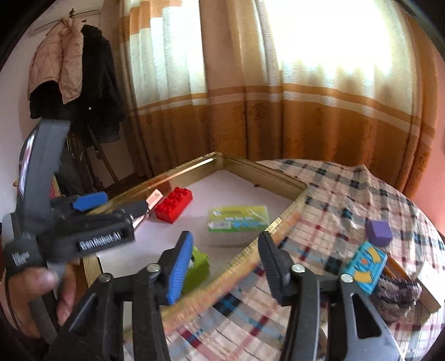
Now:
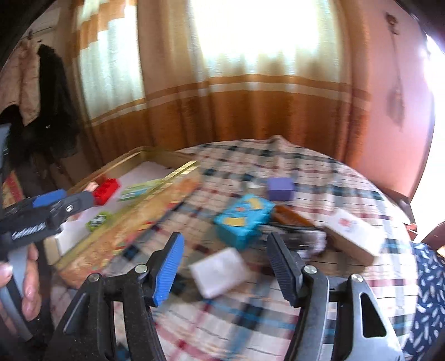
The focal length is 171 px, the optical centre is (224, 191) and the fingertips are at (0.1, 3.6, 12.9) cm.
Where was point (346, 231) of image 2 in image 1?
[428, 284]
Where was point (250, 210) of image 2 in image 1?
[373, 264]
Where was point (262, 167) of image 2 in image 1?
[356, 201]
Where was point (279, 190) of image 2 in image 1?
[383, 236]
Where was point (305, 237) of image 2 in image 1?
[410, 293]
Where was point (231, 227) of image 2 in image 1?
[362, 283]
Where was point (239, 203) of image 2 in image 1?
[363, 254]
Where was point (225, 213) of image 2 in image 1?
[352, 264]
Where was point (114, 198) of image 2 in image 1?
[184, 215]
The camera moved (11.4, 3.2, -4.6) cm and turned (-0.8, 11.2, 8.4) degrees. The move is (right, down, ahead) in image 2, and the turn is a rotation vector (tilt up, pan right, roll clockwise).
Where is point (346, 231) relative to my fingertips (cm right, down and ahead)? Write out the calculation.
Match in image 1: (428, 284)
Lens distortion: too large to triangulate
Depth by eye ≈ 14.9 cm
Right of the camera ≈ 13.4 cm
Down from the camera ≈ 4.4 cm
Offset = (right, down, depth) - fingertips = (13.4, 4.4, 14.9) - (0.1, 3.6, 12.9) = (13.3, 0.8, 2.0) cm
Would the fingertips close on that exact spot? no
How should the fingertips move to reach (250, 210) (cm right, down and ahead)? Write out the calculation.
Match in image 1: (373, 264)
Lens distortion: too large to triangulate
Depth by eye ≈ 19.5 cm
Right of the camera = (x - centre x) * depth / focal length = (250 - 224) * 19.5 / 171 = 3.0 cm
Down from the camera = (y - centre y) * depth / focal length = (210 - 191) * 19.5 / 171 = 2.2 cm
Offset = (right, down, depth) - fingertips = (3.0, 2.2, 19.5) - (0.1, 3.6, 12.9) = (2.9, -1.4, 6.6) cm
Would the fingertips close on that exact spot? no
